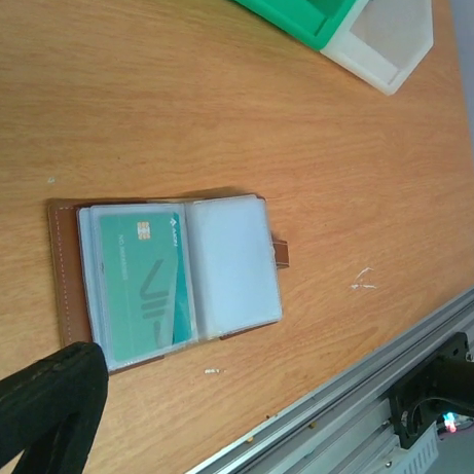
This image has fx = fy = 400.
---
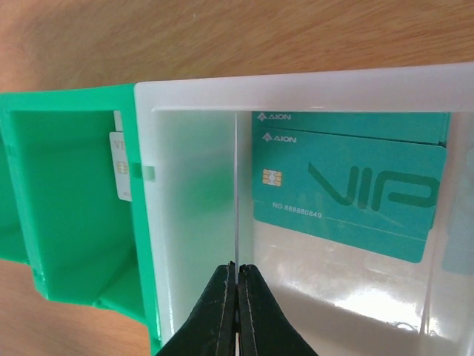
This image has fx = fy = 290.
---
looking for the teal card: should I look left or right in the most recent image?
Right.

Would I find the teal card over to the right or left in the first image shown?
Left.

